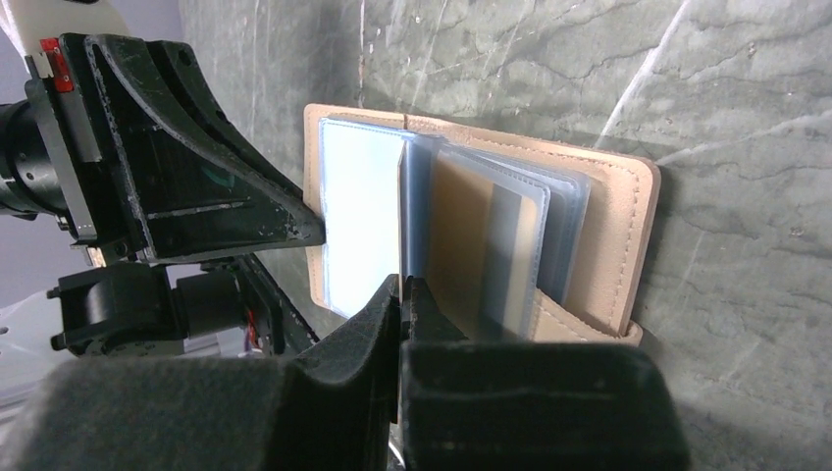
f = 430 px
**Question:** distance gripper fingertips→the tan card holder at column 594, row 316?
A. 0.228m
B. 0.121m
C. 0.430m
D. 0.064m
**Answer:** D.

